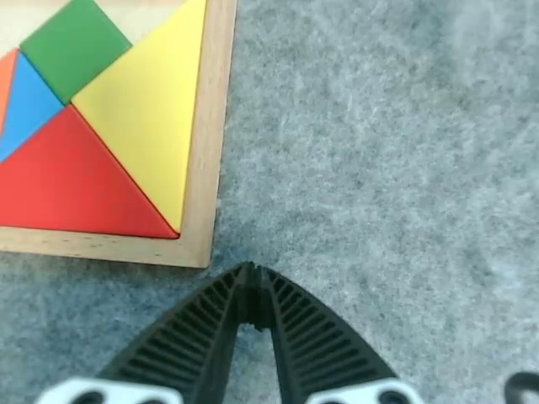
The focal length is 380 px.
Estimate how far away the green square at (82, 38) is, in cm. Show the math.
Physical size ≈ 3.4 cm
Edge pixels: (40, 75), (108, 18)
Apparent size = √((108 − 40)² + (75 − 18)²) = 89 px
Distance from the camera = focal length × physical size / apparent size = 380 × 3.4 / 89 = 14.5 cm
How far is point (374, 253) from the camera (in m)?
0.135
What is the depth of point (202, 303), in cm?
10.5
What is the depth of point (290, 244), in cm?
13.9
